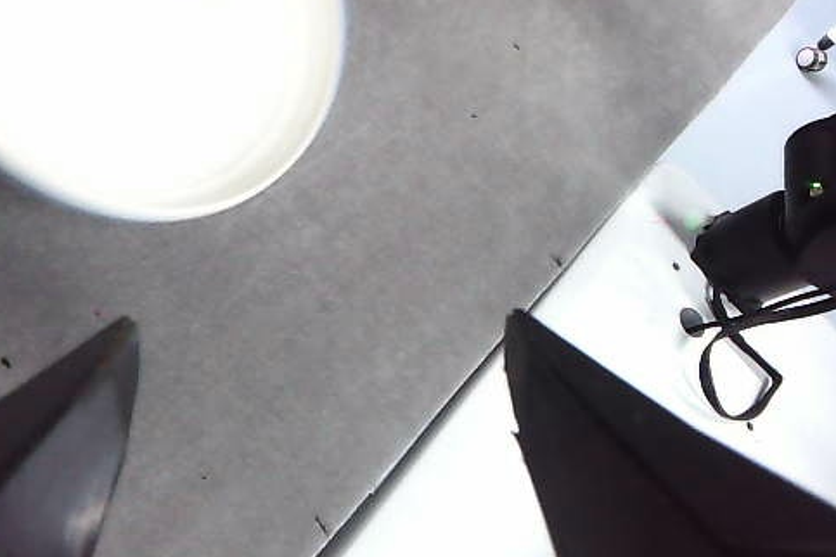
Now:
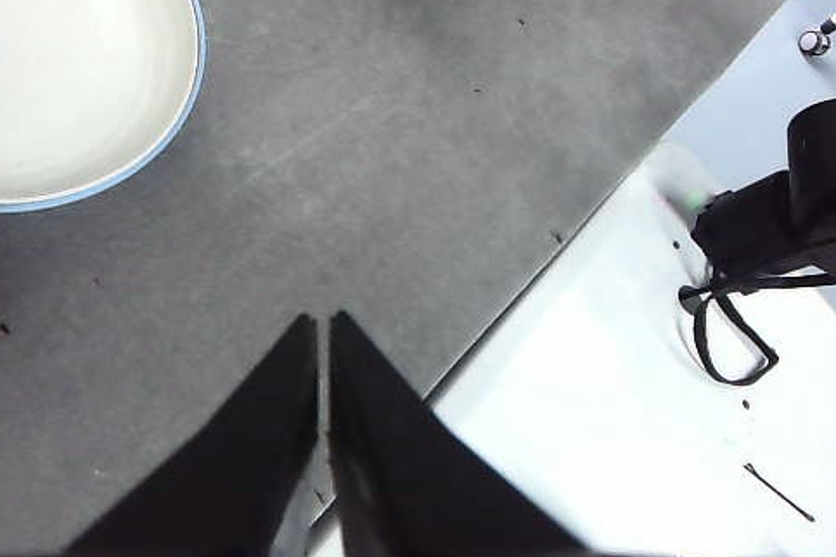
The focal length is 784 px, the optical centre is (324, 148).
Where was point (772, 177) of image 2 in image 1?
[770, 197]
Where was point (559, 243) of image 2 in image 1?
[559, 266]
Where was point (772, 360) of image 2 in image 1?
[776, 380]
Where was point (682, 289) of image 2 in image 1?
[683, 311]
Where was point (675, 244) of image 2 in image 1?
[675, 266]
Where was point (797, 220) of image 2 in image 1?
[792, 236]
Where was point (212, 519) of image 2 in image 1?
on the gripper
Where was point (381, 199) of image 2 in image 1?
[380, 226]
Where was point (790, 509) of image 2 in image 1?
hidden
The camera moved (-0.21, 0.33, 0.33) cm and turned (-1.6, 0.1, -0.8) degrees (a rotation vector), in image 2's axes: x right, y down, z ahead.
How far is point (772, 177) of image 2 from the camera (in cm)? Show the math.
Match in image 1: (770, 197)
Lens distortion: small
With the camera's turn undone = (770, 197) rotated by (1.6, -0.1, 0.8) degrees = (767, 181)
Shift in x = 767 - 772 = -5 px, too small to triangulate
Estimated depth ≈ 50.2 cm
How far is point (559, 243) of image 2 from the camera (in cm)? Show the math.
Match in image 1: (559, 266)
Lens distortion: small
With the camera's turn undone = (559, 266) rotated by (1.6, -0.1, 0.8) degrees = (555, 247)
Shift in x = 555 - 559 = -4 px, too small to triangulate
Estimated depth ≈ 48.9 cm
